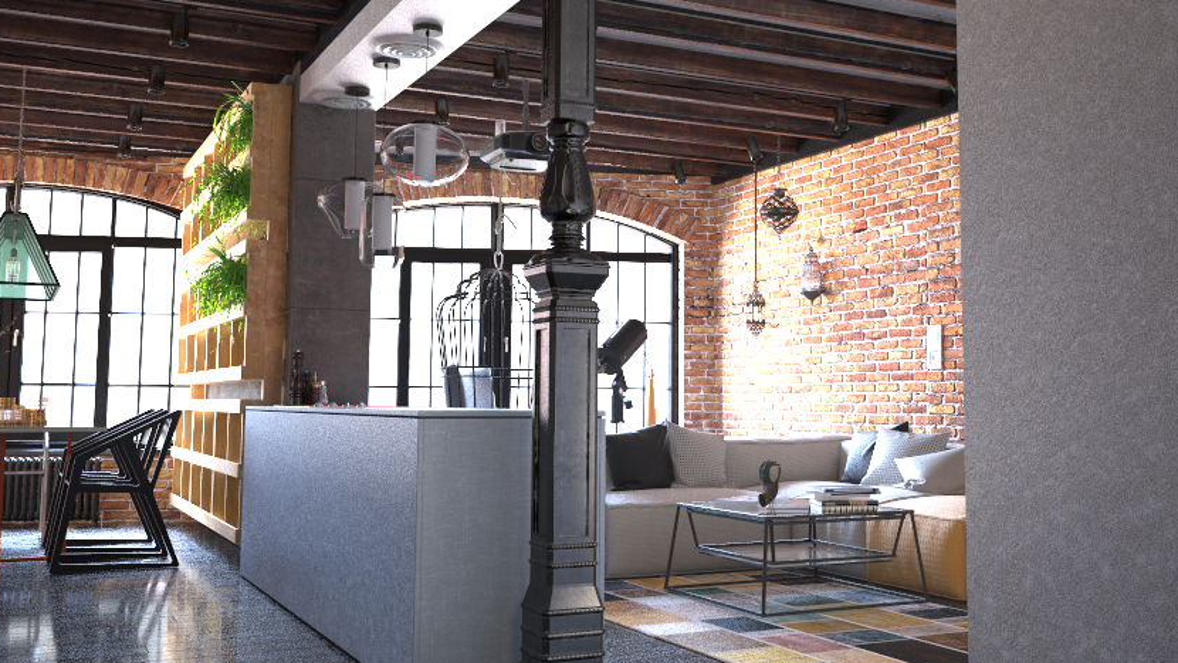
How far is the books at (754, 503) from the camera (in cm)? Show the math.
Endpoints: (712, 504), (797, 508)
True span ≈ 38.1 cm
Span in the image = √((797 − 712)² + (508 − 504)²) = 85 px
Focal length ≈ 1260 px
Depth = focal length × true span ÷ span in the image = 1260 × 38.1 ÷ 85 = 564.8 cm
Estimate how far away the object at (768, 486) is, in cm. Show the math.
Endpoints: (770, 459), (768, 506)
True span ≈ 19.6 cm
Span in the image = √((770 − 768)² + (506 − 459)²) = 47 px
Depth = focal length × true span ÷ span in the image = 1260 × 19.6 ÷ 47 = 525.4 cm
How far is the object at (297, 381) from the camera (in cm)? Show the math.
Endpoints: (299, 350), (297, 405)
True span ≈ 27.7 cm
Span in the image = √((299 − 297)² + (405 − 350)²) = 55 px
Depth = focal length × true span ÷ span in the image = 1260 × 27.7 ÷ 55 = 634.6 cm
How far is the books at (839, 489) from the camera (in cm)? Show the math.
Endpoints: (807, 488), (880, 488)
True span ≈ 31.9 cm
Span in the image = 880 − 807 = 73 px
Depth = focal length × true span ÷ span in the image = 1260 × 31.9 ÷ 73 = 550.6 cm
